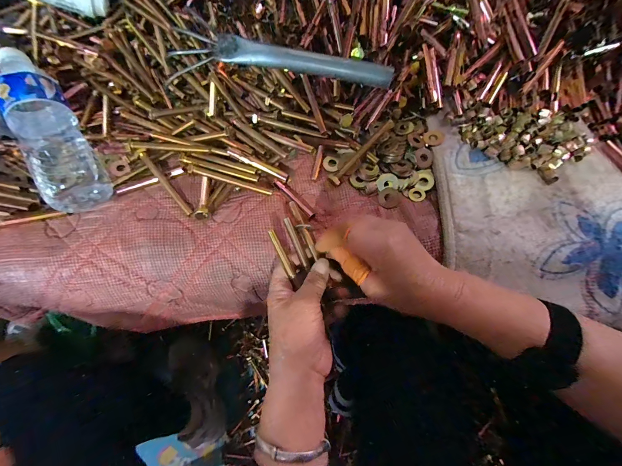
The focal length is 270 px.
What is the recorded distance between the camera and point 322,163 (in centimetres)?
34.6

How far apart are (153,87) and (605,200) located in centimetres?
58.8

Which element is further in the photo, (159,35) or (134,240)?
(159,35)

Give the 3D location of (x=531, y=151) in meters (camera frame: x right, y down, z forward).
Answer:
(0.265, -0.097, 0.321)

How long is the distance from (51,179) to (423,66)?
0.480m

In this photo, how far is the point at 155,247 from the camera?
1.009 ft

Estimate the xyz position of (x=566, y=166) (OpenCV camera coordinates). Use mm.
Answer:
(305, -80, 320)

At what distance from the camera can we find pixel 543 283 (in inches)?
11.12

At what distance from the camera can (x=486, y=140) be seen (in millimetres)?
335

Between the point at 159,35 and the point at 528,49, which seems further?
the point at 159,35

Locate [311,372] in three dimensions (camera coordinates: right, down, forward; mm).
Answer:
(1, 117, 224)

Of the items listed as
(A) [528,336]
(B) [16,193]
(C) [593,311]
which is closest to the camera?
(A) [528,336]

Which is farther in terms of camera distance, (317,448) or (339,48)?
(339,48)

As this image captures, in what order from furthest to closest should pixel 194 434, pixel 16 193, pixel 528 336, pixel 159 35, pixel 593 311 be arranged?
1. pixel 194 434
2. pixel 159 35
3. pixel 16 193
4. pixel 593 311
5. pixel 528 336

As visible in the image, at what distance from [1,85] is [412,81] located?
48.8 cm

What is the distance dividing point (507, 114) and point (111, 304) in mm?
540

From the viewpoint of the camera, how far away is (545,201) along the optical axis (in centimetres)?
30.2

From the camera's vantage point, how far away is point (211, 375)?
66.1 centimetres

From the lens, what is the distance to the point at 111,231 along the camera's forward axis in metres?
0.310

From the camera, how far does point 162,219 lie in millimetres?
319

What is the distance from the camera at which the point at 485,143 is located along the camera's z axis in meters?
0.334

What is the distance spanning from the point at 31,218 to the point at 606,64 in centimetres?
75.8

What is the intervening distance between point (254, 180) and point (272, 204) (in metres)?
0.036
